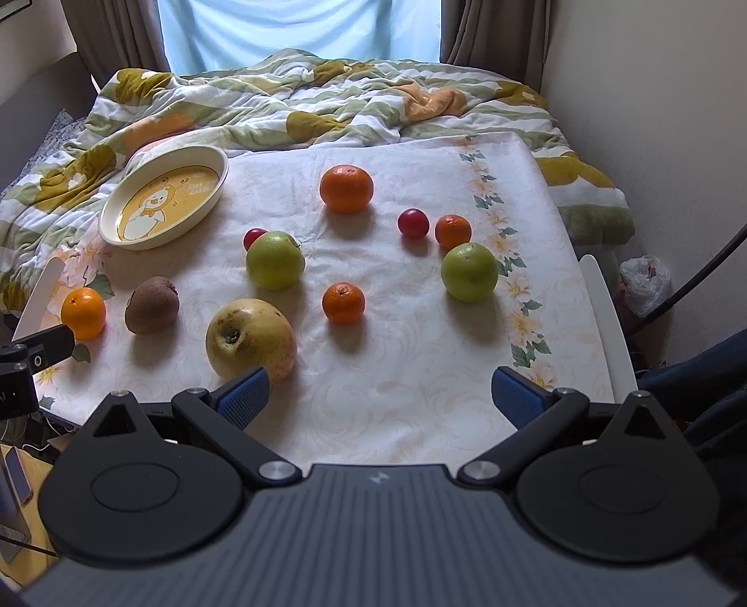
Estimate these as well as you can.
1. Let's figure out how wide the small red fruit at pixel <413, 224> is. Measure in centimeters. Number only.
3.1
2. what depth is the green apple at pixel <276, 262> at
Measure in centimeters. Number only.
28.5
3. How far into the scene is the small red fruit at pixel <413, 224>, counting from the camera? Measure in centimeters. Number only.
33.8
